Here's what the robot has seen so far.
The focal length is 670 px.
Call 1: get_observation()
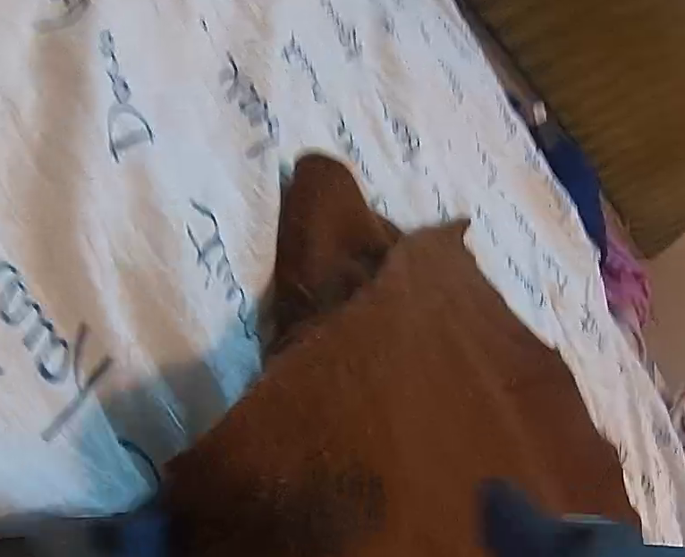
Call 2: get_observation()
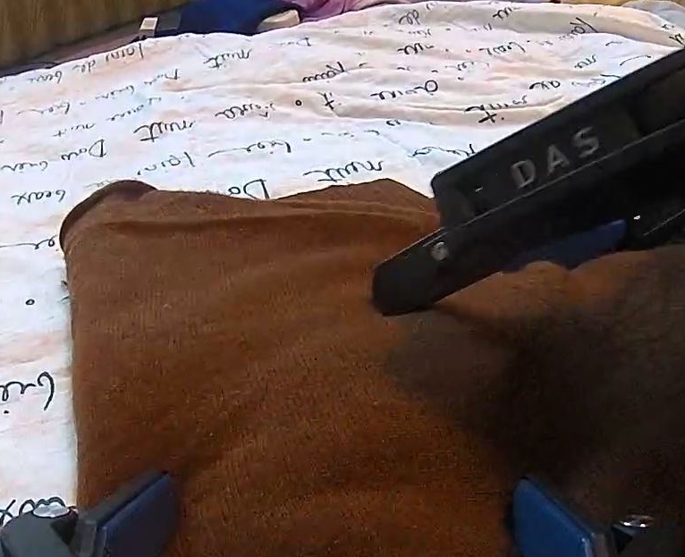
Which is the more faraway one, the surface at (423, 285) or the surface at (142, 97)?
The surface at (142, 97)

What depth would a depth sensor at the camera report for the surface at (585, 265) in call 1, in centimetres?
55.5 centimeters

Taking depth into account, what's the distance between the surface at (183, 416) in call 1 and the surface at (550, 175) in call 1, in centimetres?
47.2 centimeters

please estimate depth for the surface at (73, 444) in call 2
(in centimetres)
19.4 centimeters

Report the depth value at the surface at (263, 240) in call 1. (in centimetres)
21.2 centimeters

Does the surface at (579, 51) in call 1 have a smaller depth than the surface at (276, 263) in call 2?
No

